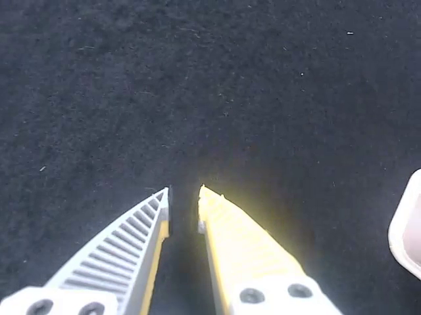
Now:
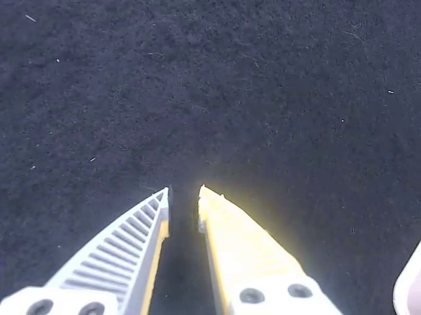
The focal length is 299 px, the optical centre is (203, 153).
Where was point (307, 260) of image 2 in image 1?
[289, 222]
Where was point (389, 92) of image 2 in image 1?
[347, 34]
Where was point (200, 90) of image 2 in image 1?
[143, 74]
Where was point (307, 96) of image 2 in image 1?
[258, 57]
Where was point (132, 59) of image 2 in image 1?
[64, 58]
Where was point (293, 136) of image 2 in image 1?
[250, 102]
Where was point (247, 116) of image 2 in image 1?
[197, 91]
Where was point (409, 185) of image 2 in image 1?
[386, 125]
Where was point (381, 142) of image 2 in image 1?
[347, 87]
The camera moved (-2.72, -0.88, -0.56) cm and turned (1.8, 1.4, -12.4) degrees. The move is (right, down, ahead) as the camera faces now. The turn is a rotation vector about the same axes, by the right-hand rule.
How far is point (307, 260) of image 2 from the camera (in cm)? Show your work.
Match in image 1: (289, 222)
Lens distortion: small
Corrected for the turn = (289, 222) rotated by (-1.8, -1.4, 12.4) degrees = (264, 248)
Shift in x = 264 - 307 = -43 px
Pixels from centre = 264 - 203 = 61 px
Depth = (focal length × move right - pixels from centre × move ahead) / shift = (299 × (-2.72) - 61 × (-0.56)) / (-43) = (-813.28 - (-34.16)) / (-43) = -779.12 / (-43) = 18.1 cm
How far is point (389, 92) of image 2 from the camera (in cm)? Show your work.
Match in image 1: (347, 34)
Lens distortion: small
Corrected for the turn = (347, 34) rotated by (-1.8, -1.4, 12.4) degrees = (357, 78)
Shift in x = 357 - 389 = -32 px
Pixels from centre = 357 - 203 = 154 px
Depth = (focal length × move right - pixels from centre × move ahead) / shift = (299 × (-2.72) - 154 × (-0.56)) / (-32) = (-813.28 - (-86.24)) / (-32) = -727.04 / (-32) = 22.7 cm
